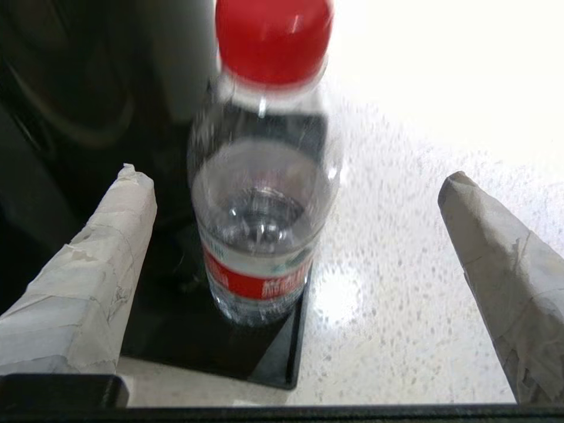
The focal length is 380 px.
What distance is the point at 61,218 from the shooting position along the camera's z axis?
0.933 feet

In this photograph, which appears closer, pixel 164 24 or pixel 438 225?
pixel 164 24

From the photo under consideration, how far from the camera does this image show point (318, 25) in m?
0.094

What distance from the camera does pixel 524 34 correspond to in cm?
46.5

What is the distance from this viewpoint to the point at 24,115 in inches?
7.26

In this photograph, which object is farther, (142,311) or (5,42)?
(142,311)

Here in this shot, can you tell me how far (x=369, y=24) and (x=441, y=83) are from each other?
0.118 meters

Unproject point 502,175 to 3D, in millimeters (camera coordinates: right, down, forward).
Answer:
(196, -32, 341)

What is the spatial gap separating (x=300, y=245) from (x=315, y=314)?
0.396 ft

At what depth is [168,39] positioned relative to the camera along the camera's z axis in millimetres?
175

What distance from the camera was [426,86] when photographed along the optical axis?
0.400m

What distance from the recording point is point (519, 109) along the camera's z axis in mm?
389

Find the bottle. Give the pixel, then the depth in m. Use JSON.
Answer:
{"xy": [260, 223], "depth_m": 0.148}

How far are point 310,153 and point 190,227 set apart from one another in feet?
0.584

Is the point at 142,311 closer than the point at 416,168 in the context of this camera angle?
Yes

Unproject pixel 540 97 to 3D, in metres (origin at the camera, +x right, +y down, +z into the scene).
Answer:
(0.269, -0.119, 0.401)

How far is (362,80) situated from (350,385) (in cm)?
29.7

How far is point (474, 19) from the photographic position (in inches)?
18.87

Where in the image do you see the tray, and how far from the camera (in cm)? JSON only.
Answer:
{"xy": [219, 352], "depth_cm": 24.2}
